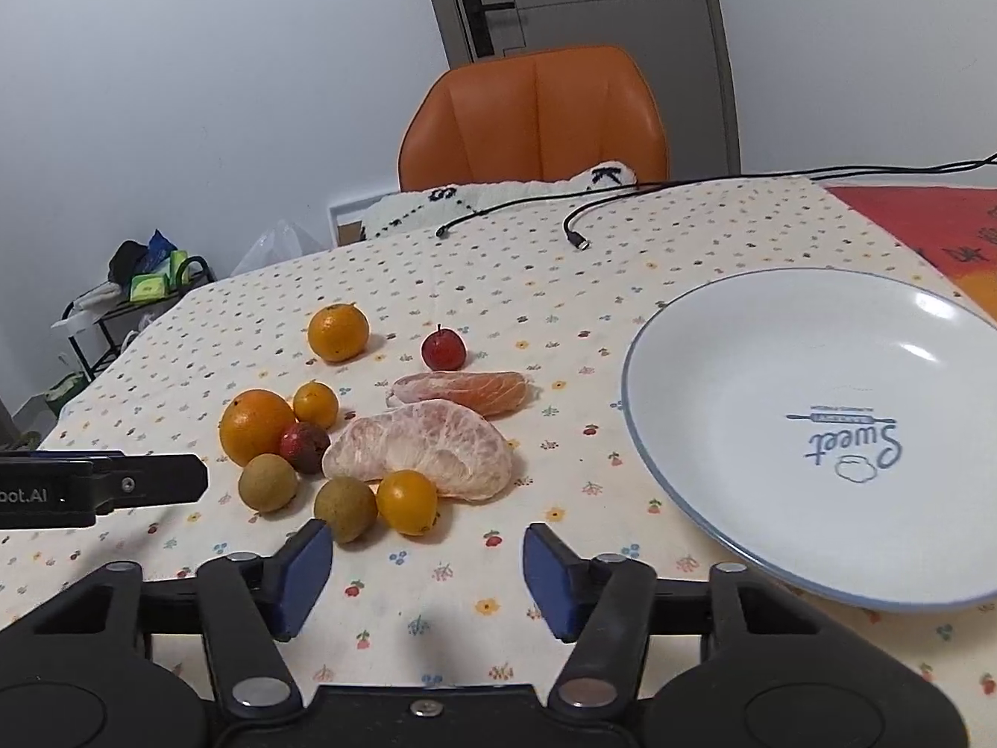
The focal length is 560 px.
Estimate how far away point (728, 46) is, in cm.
129.5
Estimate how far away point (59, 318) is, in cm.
207.5
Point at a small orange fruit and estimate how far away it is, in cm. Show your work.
Location: (254, 422)
Opposite edges: (233, 461), (272, 393)
Apparent size = √((272 - 233)² + (461 - 393)²) = 78 px
Actual size ≈ 4.0 cm
Depth = focal length × actual size / apparent size = 560 × 4.0 / 78 = 28.7 cm
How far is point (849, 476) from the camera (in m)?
0.172
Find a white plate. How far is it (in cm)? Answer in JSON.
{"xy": [822, 419], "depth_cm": 20.0}
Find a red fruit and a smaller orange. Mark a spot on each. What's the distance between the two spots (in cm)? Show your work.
Red fruit: at (304, 442), depth ≈ 26.2 cm
Smaller orange: at (317, 406), depth ≈ 29.1 cm
Gap across the image ≈ 1.7 cm
Depth gap = 29.1 - 26.2 = 2.9 cm
Distance = √(gap across the image² + depth gap²) = √(1.7² + 2.9²) = 3.4 cm
